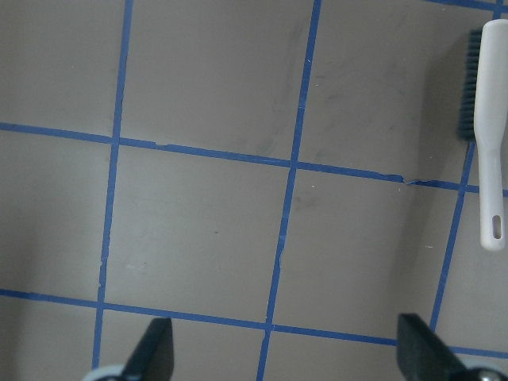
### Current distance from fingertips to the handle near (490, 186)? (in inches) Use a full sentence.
The handle near (490, 186) lies roughly 15.4 in from the fingertips.

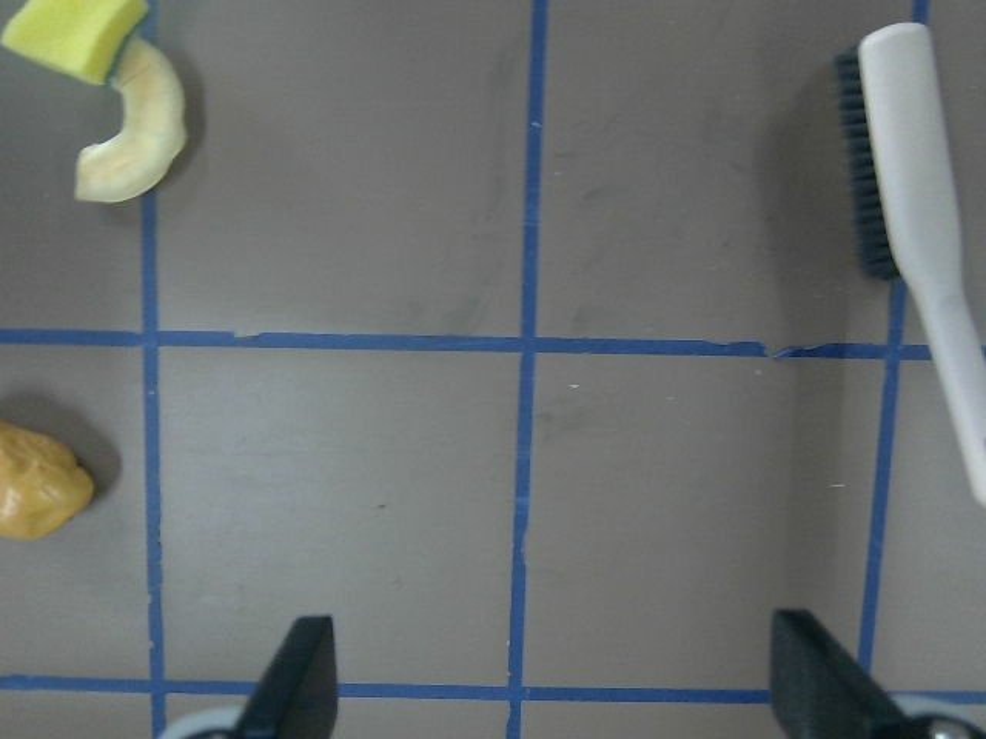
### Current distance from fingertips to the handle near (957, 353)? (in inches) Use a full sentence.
The handle near (957, 353) lies roughly 13.4 in from the fingertips.

